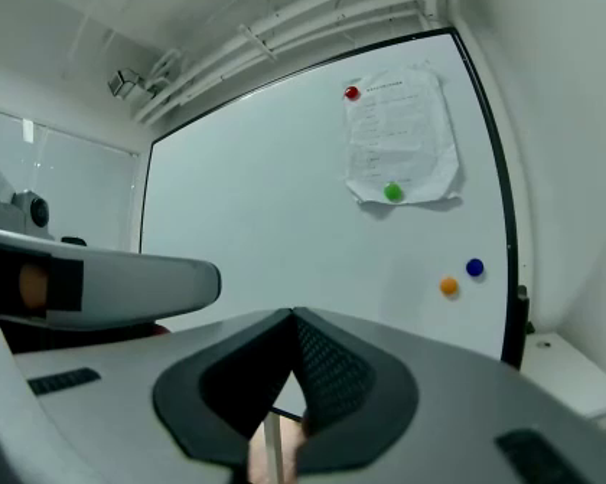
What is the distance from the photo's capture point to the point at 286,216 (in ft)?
1.597

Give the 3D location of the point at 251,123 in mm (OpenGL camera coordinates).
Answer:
(-142, 330, -539)

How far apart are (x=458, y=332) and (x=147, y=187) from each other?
3.679 ft

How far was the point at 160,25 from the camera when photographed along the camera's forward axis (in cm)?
143.8

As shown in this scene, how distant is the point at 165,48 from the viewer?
1.765 meters

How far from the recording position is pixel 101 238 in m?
1.879

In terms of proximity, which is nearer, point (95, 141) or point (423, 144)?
point (423, 144)

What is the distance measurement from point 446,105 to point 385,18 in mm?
1547

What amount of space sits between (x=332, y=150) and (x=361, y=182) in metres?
0.097

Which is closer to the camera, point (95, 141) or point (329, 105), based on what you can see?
point (329, 105)

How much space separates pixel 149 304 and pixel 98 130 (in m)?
3.099

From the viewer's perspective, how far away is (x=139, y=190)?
7.254 ft

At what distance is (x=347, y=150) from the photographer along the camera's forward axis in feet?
1.386

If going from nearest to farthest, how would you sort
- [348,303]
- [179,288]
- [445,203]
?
1. [179,288]
2. [445,203]
3. [348,303]

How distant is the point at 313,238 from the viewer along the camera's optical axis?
0.457m

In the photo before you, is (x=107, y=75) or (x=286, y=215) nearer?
(x=286, y=215)

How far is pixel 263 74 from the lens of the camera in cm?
162.5

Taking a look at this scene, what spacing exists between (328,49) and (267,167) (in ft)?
5.309

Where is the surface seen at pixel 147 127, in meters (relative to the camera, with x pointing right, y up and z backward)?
(-2.048, 1.452, -2.212)

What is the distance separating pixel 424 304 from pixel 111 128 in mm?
3237

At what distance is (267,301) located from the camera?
0.508m

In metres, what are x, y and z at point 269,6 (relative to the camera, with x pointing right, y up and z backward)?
(-0.303, 2.275, -1.371)

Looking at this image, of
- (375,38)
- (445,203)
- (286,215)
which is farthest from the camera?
(375,38)
